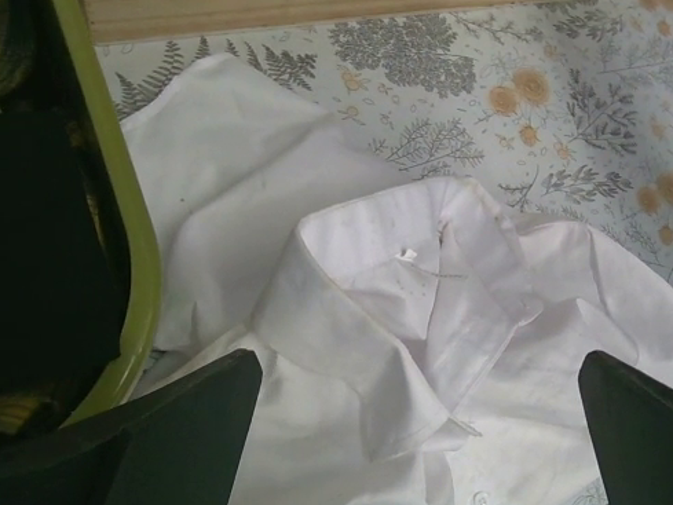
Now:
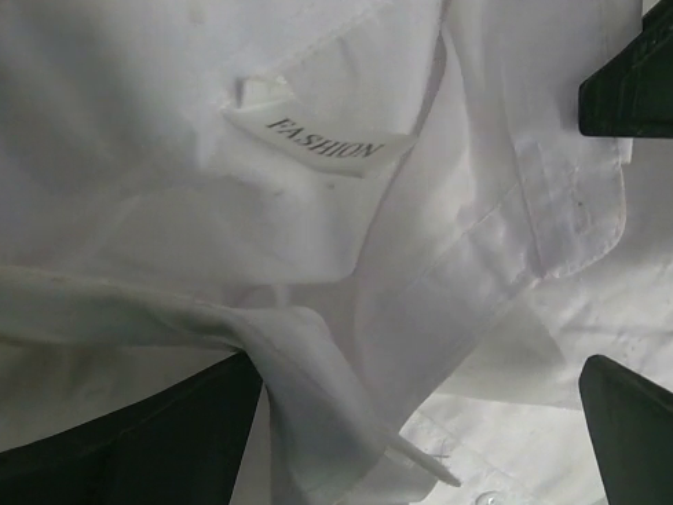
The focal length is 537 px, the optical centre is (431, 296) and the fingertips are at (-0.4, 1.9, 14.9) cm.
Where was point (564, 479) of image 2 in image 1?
[525, 486]
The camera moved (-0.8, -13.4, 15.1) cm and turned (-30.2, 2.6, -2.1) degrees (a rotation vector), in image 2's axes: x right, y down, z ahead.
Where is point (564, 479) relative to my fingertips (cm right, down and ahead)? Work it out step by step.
In image 1: (525, 486)
Lens distortion: small
Without the rotation = (525, 486) rotated by (30.2, -2.6, 2.1) degrees = (495, 197)
Parallax in y = 197 - 479 = -282 px
Pixels from centre = 197 - 296 = -99 px
Depth = (focal length * move down - pixels from centre * move ahead) / parallax = (537 * (-13.4) - (-99) * 15.1) / (-282) = (-7195.8 - (-1494.9)) / (-282) = -5700.9 / (-282) = 20.2 cm
Right of the camera = (x - centre x) * depth / focal length = (564 - 431) * 20.2 / 537 = 5.0 cm
Down from the camera = (y - centre y) * depth / focal length = (479 - 296) * 20.2 / 537 = 6.9 cm
From the fingertips = (right, down, depth) - fingertips = (5.0, 6.9, 20.2) - (-0.4, 1.9, 14.9) = (5.4, 5.0, 5.3) cm
Between the fingers? no
